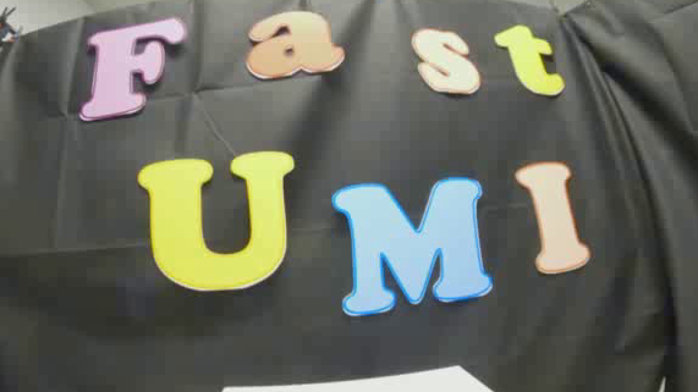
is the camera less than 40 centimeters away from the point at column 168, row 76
no
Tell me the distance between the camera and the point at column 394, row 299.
81.7 centimeters
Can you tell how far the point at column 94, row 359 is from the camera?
63.7 centimeters
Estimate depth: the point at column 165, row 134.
83.6 centimeters
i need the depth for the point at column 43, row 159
73.8 centimeters
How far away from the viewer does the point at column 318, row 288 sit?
79.1 centimeters
